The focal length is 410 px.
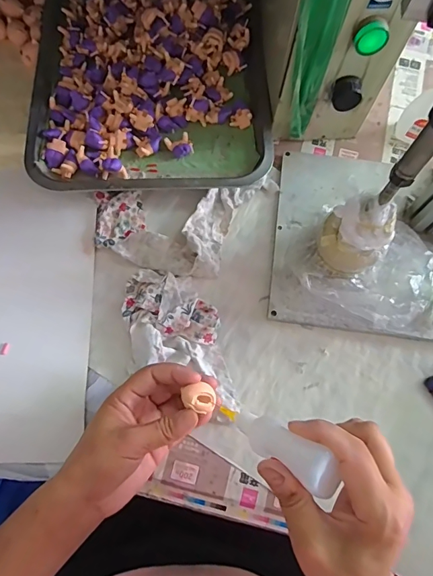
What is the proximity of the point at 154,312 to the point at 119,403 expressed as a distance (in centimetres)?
9.5

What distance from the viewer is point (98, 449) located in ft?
1.023

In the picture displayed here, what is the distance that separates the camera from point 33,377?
1.274 feet

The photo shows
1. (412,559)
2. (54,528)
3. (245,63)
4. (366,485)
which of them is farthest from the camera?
(245,63)

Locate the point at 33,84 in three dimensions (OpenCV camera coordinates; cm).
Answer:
(-20.7, -23.2, 46.0)

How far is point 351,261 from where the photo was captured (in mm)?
388

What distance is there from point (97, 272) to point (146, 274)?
53mm

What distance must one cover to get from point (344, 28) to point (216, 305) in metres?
0.275

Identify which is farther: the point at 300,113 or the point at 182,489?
the point at 300,113

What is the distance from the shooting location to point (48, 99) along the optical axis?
45.0 centimetres

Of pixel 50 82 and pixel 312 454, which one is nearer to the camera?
pixel 312 454

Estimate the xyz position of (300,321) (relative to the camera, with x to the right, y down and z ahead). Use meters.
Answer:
(0.085, 0.034, 0.410)

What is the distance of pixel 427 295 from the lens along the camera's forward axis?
1.324 ft

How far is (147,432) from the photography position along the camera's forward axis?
1.054 ft

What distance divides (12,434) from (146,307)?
0.170 meters

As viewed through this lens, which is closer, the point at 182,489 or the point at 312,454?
the point at 312,454

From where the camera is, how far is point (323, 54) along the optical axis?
1.205ft

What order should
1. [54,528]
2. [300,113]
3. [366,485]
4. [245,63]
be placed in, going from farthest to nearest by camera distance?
1. [245,63]
2. [300,113]
3. [54,528]
4. [366,485]

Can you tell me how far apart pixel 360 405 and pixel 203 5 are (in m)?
0.474

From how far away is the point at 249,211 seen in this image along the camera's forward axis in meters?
0.455

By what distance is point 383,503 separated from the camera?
0.237 meters

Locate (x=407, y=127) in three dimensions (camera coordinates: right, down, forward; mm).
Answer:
(222, -187, 472)

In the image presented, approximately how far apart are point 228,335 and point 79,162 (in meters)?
0.238
